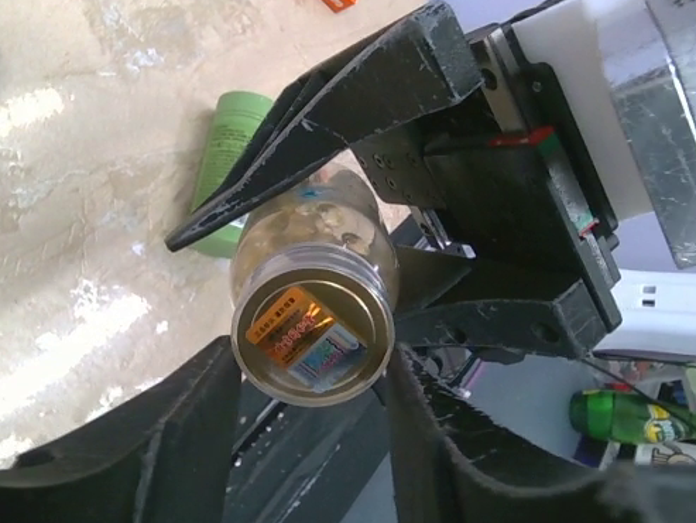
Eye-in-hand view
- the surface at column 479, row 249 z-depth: 18.3cm
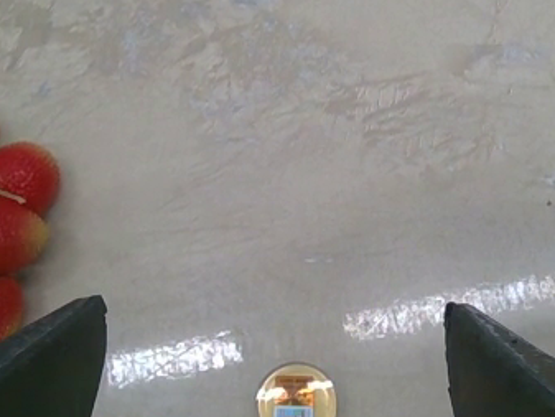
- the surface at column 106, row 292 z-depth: 33.3cm
